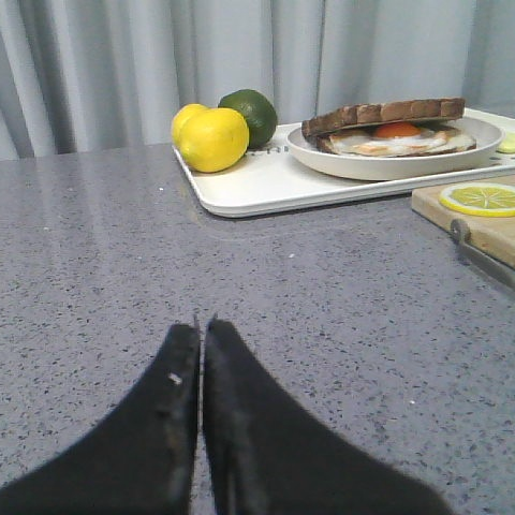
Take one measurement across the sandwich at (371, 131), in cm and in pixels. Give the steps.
True size ≈ 14.5 cm
Edge pixels: (305, 137), (452, 125)
Size in pixels = √((452 - 305)² + (137 - 125)²) = 147 px
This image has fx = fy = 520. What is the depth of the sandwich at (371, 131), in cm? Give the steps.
Distance = focal length · true size / size in pixels = 520 · 14.5 / 147 = 51.3 cm
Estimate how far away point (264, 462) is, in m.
0.066
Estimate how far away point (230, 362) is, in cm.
9.8
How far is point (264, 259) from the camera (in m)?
0.354
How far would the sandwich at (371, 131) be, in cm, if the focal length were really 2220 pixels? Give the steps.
Distance = focal length · true size / size in pixels = 2220 · 14.5 / 147 = 219.0 cm
